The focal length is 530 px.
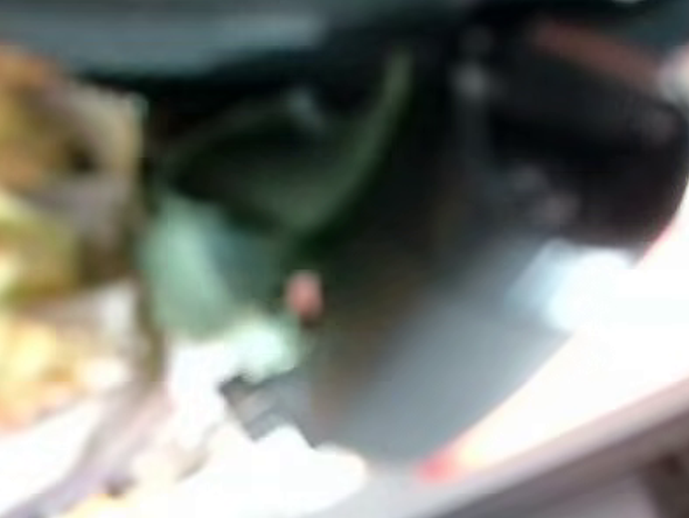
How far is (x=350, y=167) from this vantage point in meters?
0.070

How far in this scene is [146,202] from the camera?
80 mm

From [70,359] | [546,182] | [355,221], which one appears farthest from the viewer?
[70,359]

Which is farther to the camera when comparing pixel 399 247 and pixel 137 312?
pixel 137 312

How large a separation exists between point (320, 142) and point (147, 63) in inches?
1.00

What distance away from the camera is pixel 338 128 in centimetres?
7.1

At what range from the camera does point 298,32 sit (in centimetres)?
5.1

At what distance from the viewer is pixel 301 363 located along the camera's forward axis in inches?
3.45

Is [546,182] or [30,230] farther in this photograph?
[30,230]

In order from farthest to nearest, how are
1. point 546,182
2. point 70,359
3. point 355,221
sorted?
1. point 70,359
2. point 355,221
3. point 546,182

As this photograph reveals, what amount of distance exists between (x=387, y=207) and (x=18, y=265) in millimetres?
64

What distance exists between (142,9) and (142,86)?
0.012 meters

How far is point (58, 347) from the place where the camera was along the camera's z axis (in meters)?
0.101

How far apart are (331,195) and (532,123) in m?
0.030

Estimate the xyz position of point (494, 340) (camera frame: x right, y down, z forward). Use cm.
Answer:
(1.6, 0.9, 5.8)

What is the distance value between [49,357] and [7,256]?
1.14 inches

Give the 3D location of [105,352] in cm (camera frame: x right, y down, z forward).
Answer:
(-4.2, 1.6, 9.1)

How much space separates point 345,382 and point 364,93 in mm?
42

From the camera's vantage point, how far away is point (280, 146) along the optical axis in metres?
0.072

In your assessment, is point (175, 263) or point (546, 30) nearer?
point (546, 30)

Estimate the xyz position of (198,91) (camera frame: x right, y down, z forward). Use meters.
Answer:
(-0.017, -0.020, 0.062)

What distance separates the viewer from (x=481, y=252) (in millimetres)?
52

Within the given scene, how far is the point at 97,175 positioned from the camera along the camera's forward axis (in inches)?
3.10
